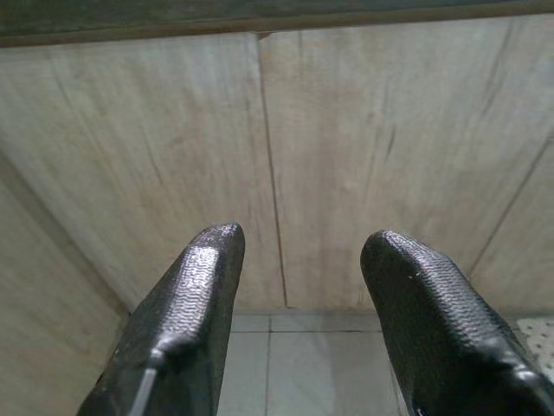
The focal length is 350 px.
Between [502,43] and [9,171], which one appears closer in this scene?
[502,43]

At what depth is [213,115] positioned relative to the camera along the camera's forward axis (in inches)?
18.89

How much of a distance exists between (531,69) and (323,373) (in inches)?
28.10

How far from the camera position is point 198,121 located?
48.8 cm

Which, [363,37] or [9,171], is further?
[9,171]

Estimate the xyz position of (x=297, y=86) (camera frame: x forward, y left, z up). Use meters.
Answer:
(0.444, -0.020, 0.153)

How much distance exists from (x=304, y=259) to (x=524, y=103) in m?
0.442

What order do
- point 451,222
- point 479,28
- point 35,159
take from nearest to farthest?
point 479,28
point 35,159
point 451,222

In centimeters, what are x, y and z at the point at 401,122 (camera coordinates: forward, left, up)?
(48.0, -16.4, 11.6)

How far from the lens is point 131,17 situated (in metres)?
0.379

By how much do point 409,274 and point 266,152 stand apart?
18.06 inches

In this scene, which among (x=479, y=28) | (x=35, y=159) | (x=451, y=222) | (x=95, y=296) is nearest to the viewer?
(x=479, y=28)

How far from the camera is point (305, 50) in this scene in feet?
1.352

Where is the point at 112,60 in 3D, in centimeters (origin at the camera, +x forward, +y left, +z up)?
(42.7, 20.7, 18.0)

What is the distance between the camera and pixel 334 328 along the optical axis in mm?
876

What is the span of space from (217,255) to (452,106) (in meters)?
0.476

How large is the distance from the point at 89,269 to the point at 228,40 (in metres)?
0.591

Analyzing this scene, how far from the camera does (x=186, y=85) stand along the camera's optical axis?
0.448m

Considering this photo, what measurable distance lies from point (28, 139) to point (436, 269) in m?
0.618

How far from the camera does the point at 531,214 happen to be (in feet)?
2.004

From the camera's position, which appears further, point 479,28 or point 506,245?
point 506,245

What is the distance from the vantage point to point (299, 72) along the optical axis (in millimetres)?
431

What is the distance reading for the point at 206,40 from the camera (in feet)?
1.335
